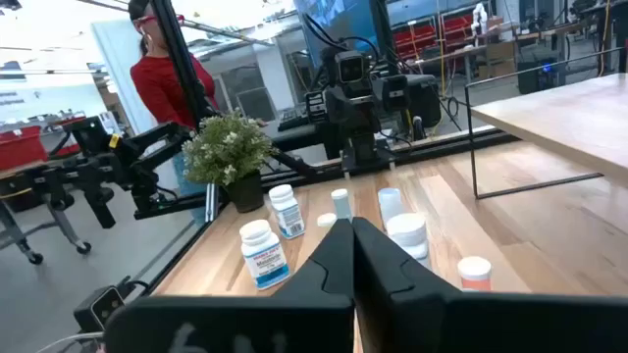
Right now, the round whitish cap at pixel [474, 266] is 219 millimeters from the gripper tips.
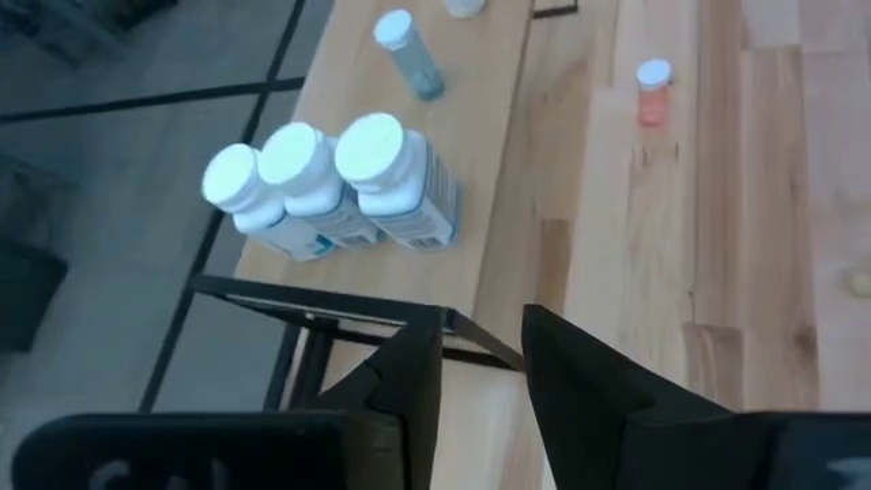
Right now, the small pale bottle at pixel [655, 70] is 348 millimeters from the gripper tips.
